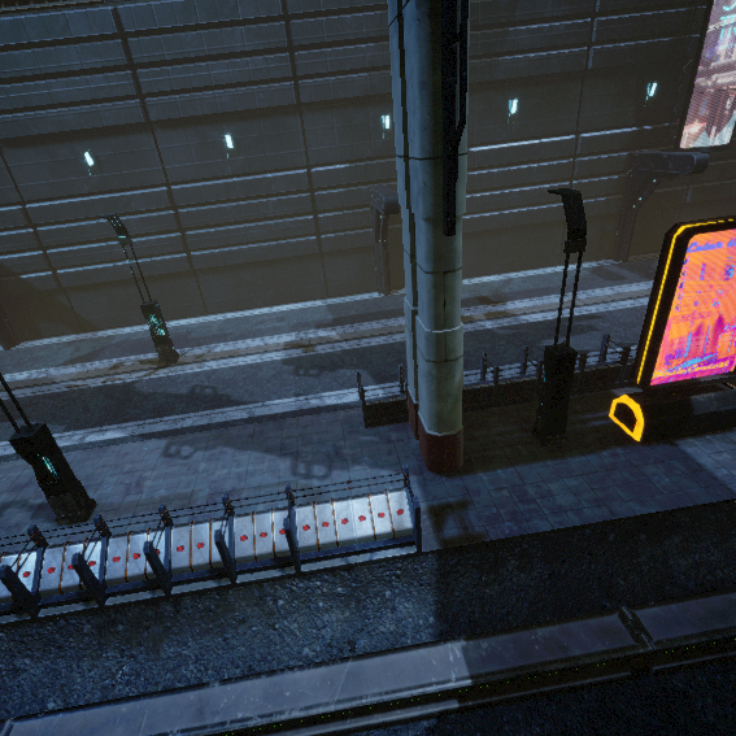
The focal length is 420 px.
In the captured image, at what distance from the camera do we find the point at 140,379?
15011 mm

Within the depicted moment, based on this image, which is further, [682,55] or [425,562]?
[682,55]

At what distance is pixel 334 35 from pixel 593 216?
1421 cm

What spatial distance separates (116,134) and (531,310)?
18.1m

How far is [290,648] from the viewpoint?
24.7 ft

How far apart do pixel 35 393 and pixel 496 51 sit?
2204 centimetres

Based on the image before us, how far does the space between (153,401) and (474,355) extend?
10885mm

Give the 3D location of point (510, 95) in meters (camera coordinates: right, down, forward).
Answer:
(6.01, -11.53, 17.52)

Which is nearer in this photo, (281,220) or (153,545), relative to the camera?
(153,545)

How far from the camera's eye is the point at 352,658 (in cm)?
682

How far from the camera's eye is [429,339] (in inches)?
313

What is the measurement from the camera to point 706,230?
782 centimetres

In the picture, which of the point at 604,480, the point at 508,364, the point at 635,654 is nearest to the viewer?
the point at 635,654

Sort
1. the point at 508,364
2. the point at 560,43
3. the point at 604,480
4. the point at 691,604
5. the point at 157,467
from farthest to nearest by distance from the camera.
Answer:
the point at 560,43 → the point at 508,364 → the point at 157,467 → the point at 604,480 → the point at 691,604

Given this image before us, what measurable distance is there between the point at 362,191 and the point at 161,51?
9044mm

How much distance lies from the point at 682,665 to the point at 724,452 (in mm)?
4850

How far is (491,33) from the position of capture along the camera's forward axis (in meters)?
16.2

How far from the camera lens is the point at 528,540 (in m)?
8.18

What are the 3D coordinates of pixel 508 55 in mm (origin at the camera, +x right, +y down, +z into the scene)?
(5672, -12714, 16794)

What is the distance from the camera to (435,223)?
6867 millimetres

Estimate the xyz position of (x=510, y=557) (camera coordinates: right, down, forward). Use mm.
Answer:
(2725, 3622, 8137)

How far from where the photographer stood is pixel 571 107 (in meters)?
18.1
